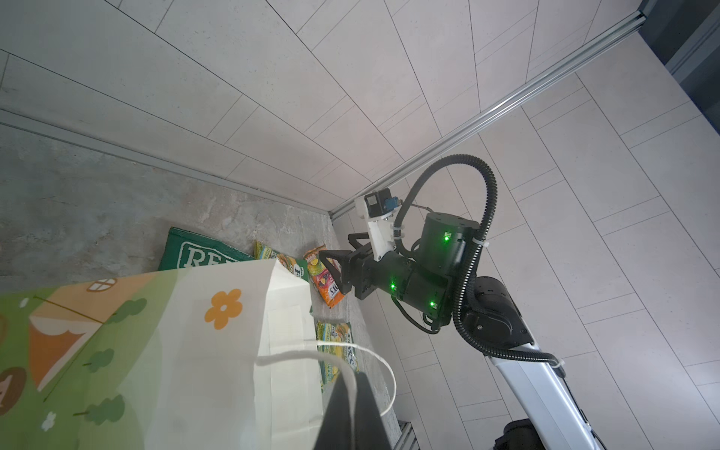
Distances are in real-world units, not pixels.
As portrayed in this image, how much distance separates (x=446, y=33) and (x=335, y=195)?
50.0cm

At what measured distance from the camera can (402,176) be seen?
0.845 metres

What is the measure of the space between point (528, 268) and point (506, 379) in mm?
469

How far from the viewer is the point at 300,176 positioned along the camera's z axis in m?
0.690

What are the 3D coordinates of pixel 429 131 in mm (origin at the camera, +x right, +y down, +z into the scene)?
(225, -278, 717)

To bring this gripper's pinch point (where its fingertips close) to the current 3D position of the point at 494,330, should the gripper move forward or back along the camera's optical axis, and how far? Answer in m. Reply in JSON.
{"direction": "forward", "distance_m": 0.209}

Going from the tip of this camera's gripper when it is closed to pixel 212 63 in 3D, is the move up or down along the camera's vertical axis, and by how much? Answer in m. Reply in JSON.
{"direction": "up", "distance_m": 0.289}

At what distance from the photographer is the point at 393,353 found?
833 mm

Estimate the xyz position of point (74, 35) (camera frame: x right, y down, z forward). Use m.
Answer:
(-0.322, -0.220, 0.294)

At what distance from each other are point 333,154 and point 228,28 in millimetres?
343

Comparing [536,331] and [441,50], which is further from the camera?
[536,331]

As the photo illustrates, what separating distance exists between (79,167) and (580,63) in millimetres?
1071

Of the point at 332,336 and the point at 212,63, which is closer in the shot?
the point at 212,63

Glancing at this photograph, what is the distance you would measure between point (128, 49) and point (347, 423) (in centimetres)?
46.9

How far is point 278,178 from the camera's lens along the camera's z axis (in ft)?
2.183

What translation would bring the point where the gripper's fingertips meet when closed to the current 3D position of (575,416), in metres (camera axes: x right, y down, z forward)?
(0.265, 0.149, 0.200)

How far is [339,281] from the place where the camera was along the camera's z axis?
42.6cm

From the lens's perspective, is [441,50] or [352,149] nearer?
[441,50]

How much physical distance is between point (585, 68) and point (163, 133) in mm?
984

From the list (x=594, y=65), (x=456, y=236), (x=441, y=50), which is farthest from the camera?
(x=594, y=65)

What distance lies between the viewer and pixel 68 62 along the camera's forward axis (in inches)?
12.30

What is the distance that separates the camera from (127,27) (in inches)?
12.00

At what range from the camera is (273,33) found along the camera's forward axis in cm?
36.6

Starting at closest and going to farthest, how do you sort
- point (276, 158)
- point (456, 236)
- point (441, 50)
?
point (456, 236)
point (441, 50)
point (276, 158)

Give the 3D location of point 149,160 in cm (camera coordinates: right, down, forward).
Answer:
(-35.4, -12.4, 44.4)

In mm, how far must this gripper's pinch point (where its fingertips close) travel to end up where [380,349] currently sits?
826

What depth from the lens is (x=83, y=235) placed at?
0.331 meters
